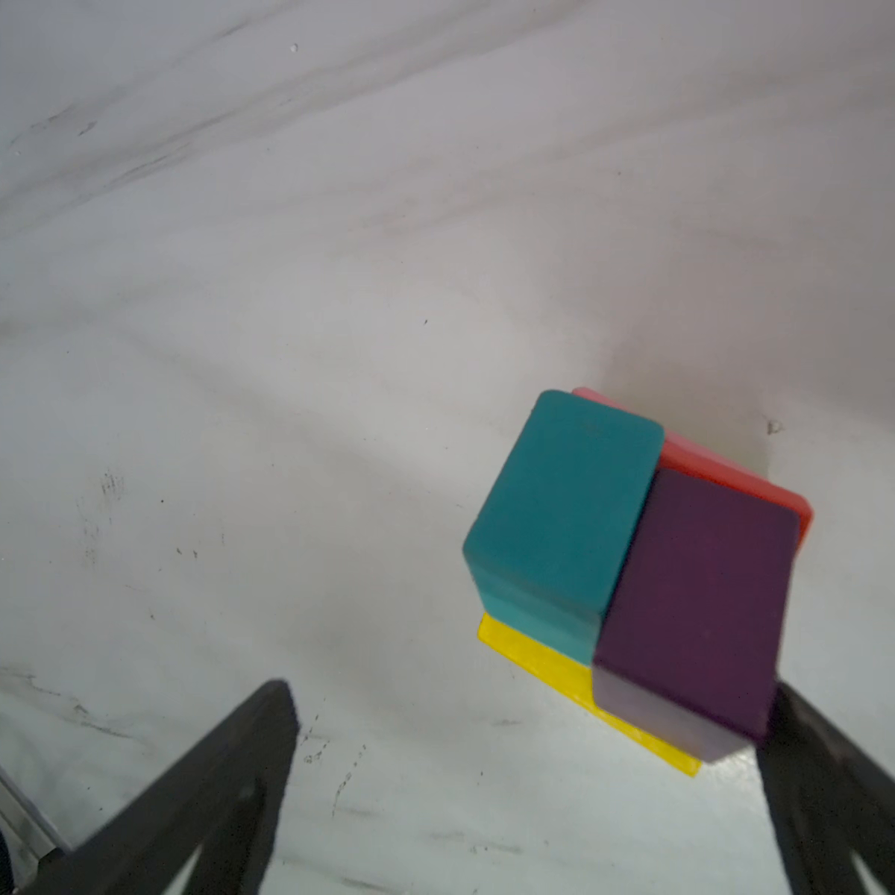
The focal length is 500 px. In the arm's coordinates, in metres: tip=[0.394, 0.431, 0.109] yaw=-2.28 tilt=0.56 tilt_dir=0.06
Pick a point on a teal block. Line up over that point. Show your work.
Teal block: pixel (559, 512)
Where the gripper would land: (554, 651)
Error right in the picture ~ 0.003 m
Error up in the picture ~ 0.033 m
Picture right, in the arm's axes = (cos(yaw), sin(yaw)) = (cos(-2.28), sin(-2.28)) = (-0.651, -0.759)
Picture up, in the arm's axes = (-sin(yaw), cos(yaw)) = (0.759, -0.651)
Move = error right * picture right + error up * picture up = 0.003 * (-0.651, -0.759) + 0.033 * (0.759, -0.651) = (0.023, -0.024) m
Target = tip + move = (0.394, 0.431) + (0.023, -0.024) = (0.417, 0.407) m
Length of the move = sqrt(0.023**2 + (-0.024)**2) = 0.033 m
Lined up before the move (within 0.02 m)? 0.033 >= 0.02, so no
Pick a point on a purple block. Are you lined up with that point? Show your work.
Purple block: pixel (697, 597)
Where the gripper would land: (554, 651)
Error right in the picture ~ 0.031 m
Error up in the picture ~ 0.020 m
Picture right, in the arm's axes = (cos(yaw), sin(yaw)) = (cos(-2.28), sin(-2.28)) = (-0.651, -0.759)
Picture up, in the arm's axes = (-sin(yaw), cos(yaw)) = (0.759, -0.651)
Move = error right * picture right + error up * picture up = 0.031 * (-0.651, -0.759) + 0.020 * (0.759, -0.651) = (-0.005, -0.037) m
Target = tip + move = (0.394, 0.431) + (-0.005, -0.037) = (0.389, 0.394) m
Length of the move = sqrt((-0.005)**2 + (-0.037)**2) = 0.037 m
Lined up (within 0.02 m)? 0.037 >= 0.02, so no
